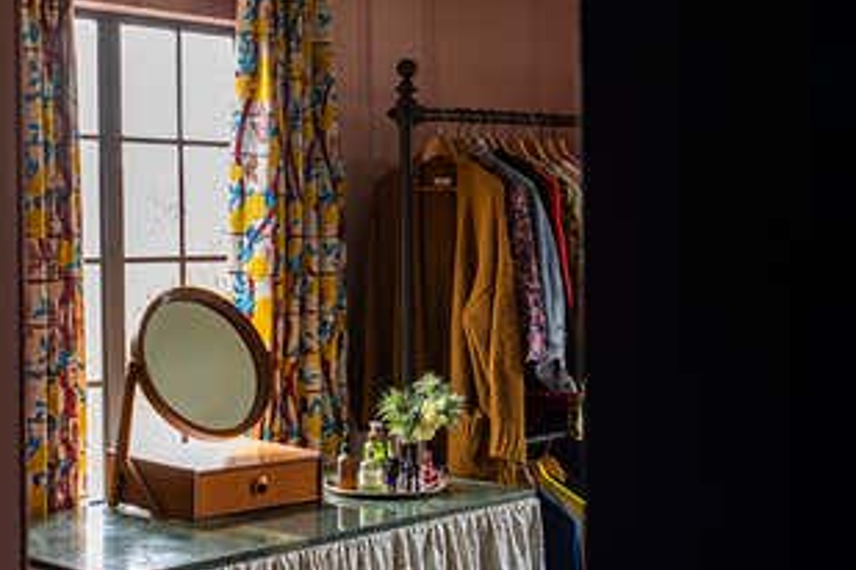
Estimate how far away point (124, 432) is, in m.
3.424
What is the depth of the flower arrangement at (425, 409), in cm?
371.9
